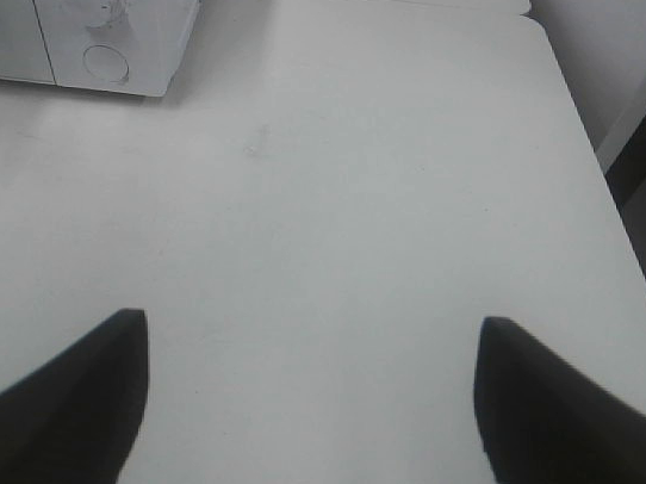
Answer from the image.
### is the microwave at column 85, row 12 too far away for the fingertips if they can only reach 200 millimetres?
Yes.

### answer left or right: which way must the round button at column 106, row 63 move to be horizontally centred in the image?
Right.

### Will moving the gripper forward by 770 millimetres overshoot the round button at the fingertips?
Yes.

